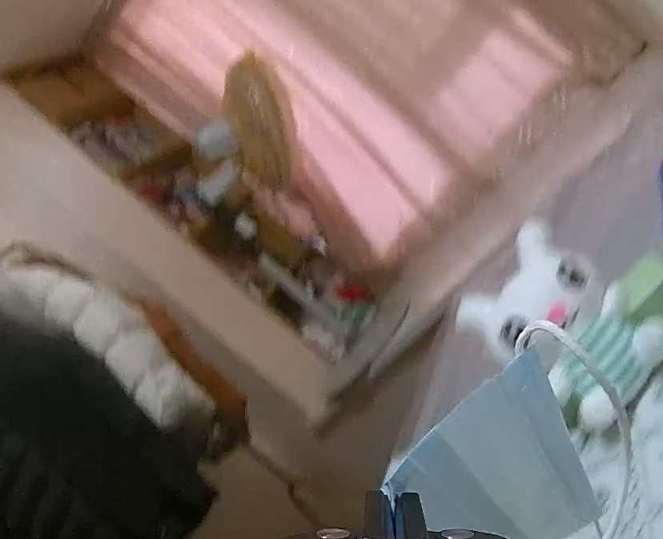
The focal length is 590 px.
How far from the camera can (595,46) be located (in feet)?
5.64

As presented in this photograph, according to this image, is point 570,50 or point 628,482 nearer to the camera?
point 628,482

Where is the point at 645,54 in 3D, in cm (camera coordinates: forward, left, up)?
(156.2, -92.0, 68.8)

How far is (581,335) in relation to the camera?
481 mm

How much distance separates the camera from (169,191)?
2.31 m

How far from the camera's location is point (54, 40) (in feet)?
7.12

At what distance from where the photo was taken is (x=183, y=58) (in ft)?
7.56

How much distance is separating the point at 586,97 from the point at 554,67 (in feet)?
0.48

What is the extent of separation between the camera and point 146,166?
2256 mm

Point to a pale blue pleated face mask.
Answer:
[496,451]

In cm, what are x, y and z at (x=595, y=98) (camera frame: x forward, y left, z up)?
(171.0, -80.6, 56.5)

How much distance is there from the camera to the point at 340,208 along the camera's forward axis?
2.33 metres

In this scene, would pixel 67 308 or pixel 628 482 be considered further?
pixel 67 308

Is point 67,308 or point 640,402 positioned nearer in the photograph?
point 640,402

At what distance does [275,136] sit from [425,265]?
0.68 m

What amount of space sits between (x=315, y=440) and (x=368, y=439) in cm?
18.2

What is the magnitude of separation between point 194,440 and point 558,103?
1.59 meters

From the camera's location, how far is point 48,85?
85.57 inches
